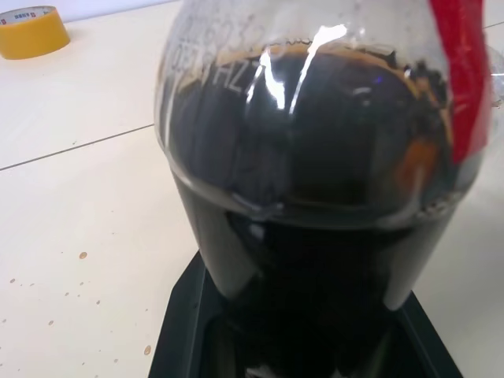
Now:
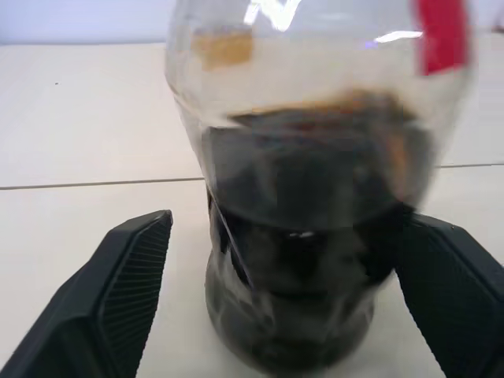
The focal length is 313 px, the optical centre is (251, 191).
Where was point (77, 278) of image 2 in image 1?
on the gripper
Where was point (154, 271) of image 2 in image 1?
on the gripper
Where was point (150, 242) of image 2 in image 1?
on the gripper
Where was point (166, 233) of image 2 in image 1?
on the gripper
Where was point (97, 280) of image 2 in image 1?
on the gripper
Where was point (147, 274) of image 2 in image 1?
on the gripper
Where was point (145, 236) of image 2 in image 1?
on the gripper
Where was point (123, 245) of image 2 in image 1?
on the gripper
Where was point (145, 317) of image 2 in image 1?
on the gripper
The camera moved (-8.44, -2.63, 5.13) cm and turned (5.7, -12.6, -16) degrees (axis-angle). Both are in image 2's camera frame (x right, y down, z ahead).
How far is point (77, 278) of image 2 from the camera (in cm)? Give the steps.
In image 1: it moves with the camera, so can't triangulate
Depth ≈ 6.2 cm
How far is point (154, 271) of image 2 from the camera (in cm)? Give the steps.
In image 1: it moves with the camera, so can't triangulate
Depth ≈ 8.4 cm
